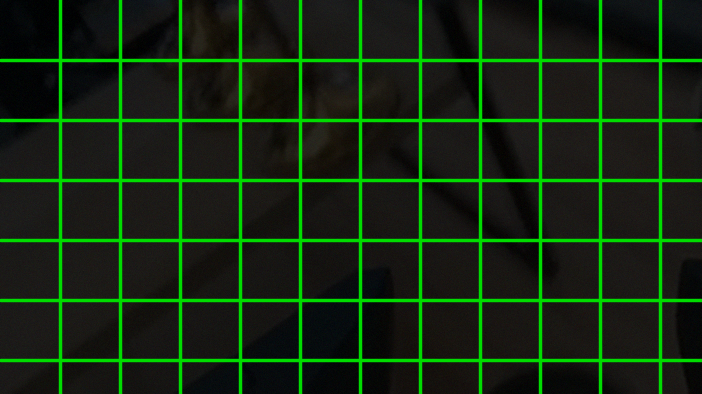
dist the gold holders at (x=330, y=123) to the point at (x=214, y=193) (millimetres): 60
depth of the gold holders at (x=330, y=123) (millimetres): 308
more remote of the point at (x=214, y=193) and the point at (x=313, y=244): point at (x=313, y=244)
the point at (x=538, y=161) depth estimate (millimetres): 473
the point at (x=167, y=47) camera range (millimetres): 440
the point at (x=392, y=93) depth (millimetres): 317
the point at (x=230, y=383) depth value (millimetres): 70
